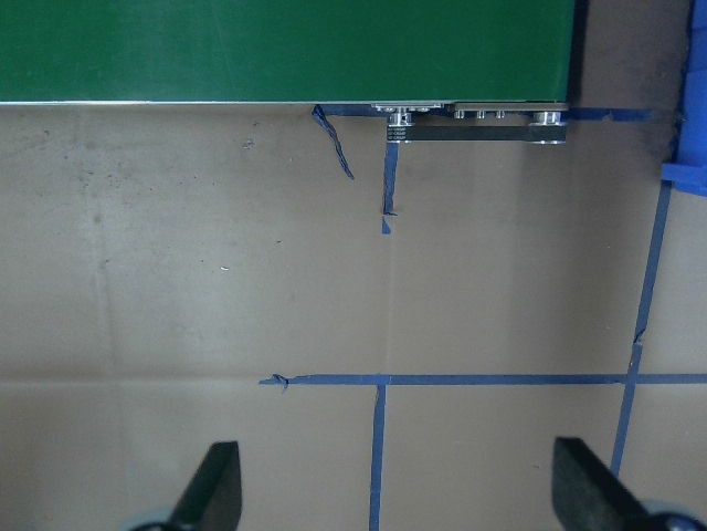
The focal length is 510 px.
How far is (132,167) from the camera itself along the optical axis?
42.2cm

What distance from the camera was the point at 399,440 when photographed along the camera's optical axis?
19.49 inches

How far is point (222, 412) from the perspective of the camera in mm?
481

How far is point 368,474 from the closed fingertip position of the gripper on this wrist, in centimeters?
37.3

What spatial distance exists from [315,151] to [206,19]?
129 mm

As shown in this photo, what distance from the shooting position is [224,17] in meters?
0.331

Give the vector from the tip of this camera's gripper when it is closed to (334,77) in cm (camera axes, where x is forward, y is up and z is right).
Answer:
(18.3, 18.3, -2.6)

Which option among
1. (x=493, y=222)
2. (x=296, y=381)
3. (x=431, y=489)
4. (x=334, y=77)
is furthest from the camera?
(x=431, y=489)

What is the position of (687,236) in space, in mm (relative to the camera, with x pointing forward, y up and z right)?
(453, 26, 294)

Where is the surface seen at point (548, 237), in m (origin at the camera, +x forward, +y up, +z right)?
(0.449, 0.025, 0.168)

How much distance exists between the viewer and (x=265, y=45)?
336 mm

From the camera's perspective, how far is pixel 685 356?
19.02 inches

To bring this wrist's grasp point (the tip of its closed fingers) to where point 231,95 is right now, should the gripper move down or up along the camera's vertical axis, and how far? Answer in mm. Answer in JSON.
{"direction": "up", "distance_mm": 170}

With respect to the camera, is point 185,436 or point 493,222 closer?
point 493,222

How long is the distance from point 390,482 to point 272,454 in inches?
4.72

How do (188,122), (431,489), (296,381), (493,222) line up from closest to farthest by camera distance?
1. (188,122)
2. (493,222)
3. (296,381)
4. (431,489)

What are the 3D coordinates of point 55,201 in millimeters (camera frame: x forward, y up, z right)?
(427, 53, -250)

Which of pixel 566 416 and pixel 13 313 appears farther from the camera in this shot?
pixel 566 416

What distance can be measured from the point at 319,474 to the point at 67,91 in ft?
1.279

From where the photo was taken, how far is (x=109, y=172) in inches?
16.61

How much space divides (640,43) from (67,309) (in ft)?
1.736

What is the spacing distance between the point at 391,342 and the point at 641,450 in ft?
0.911

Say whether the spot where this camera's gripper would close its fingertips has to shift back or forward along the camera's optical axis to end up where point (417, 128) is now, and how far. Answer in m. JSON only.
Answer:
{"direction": "forward", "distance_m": 0.210}

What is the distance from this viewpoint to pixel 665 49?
0.412m

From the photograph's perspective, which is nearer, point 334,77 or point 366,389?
point 334,77

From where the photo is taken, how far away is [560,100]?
0.350 meters

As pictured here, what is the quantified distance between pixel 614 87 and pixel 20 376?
0.574 m
